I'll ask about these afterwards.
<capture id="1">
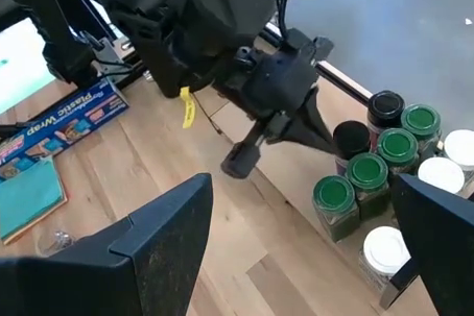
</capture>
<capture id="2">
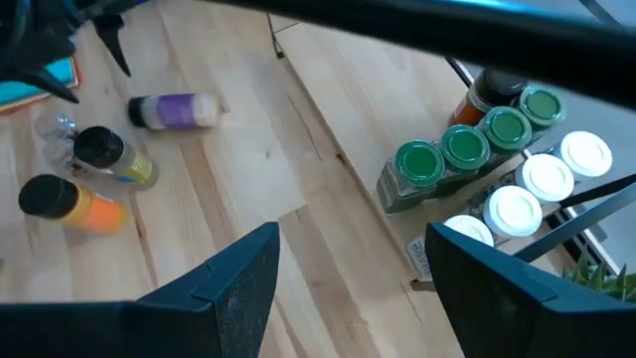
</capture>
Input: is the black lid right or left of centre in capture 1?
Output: right
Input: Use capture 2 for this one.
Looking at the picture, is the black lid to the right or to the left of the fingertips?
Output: left
